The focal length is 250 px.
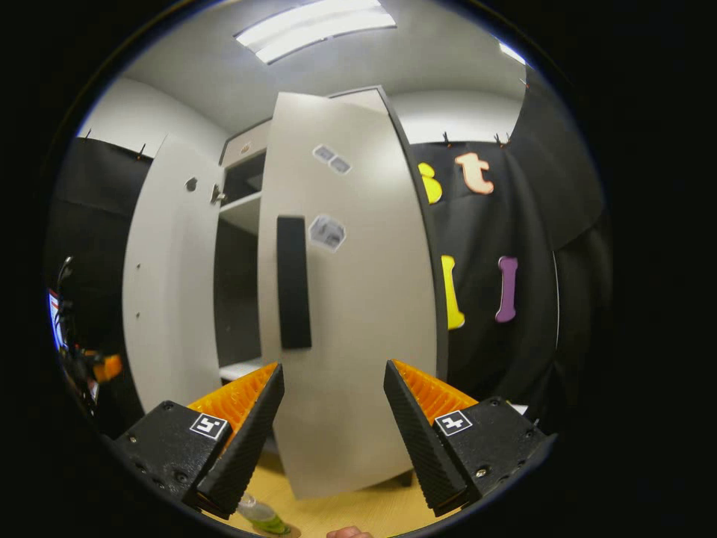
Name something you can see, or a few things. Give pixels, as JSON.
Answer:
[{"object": "bottle", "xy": [262, 515]}]

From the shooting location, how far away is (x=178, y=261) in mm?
443

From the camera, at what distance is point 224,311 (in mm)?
587

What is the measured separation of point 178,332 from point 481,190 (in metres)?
1.264

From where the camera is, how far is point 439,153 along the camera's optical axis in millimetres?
1066

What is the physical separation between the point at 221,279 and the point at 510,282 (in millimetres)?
1069

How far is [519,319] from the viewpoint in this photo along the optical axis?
0.871m

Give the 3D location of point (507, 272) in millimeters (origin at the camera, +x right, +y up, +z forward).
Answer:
(641, 2, 913)

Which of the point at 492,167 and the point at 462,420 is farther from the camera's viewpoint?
the point at 492,167

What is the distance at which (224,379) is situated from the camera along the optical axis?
50.1 cm

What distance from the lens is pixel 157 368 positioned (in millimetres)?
329

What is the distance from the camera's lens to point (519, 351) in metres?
0.844

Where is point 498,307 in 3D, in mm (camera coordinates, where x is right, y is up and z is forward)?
(595, -161, 901)

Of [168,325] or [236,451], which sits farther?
[168,325]

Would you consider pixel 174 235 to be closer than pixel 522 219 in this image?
Yes

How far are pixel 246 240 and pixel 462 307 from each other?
860 millimetres

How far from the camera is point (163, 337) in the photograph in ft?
1.208

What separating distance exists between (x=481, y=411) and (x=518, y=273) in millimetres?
1057
